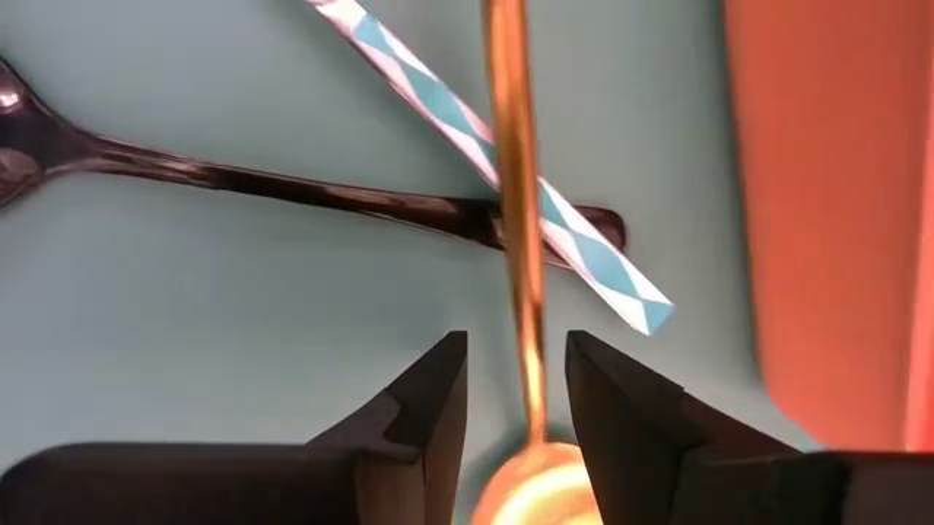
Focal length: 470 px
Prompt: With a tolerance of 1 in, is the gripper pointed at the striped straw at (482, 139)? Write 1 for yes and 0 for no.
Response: 0

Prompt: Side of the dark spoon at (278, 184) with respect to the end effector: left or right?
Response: left

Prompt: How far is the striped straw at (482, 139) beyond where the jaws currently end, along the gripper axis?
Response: 10 mm

